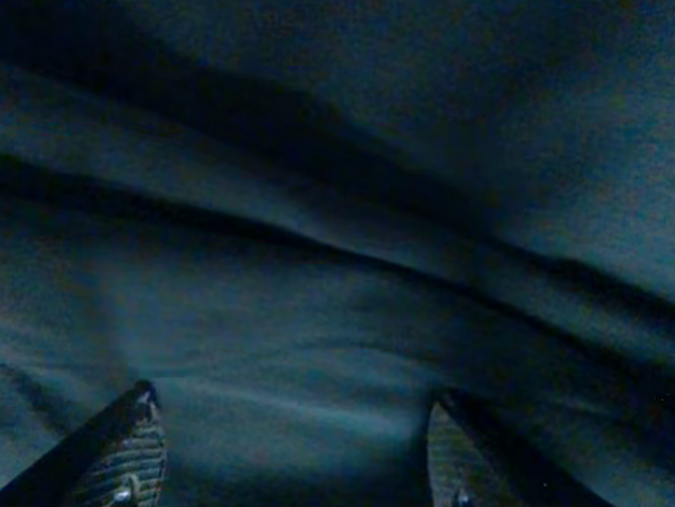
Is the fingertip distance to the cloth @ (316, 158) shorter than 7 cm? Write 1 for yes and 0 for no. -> 1
